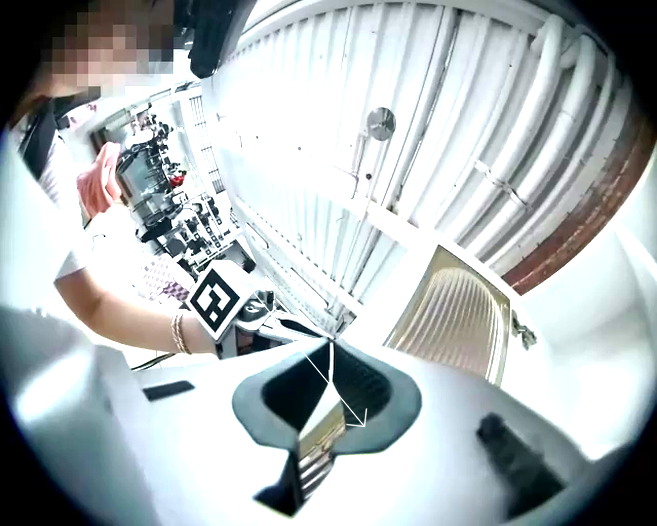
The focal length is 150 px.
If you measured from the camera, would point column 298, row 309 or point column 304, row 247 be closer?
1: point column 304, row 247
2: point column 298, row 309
1

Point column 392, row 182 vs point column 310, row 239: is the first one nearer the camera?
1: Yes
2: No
1

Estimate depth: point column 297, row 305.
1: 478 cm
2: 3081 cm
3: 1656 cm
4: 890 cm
1

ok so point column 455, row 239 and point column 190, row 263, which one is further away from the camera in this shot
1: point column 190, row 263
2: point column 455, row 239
1

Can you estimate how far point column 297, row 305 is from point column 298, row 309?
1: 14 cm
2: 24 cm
1

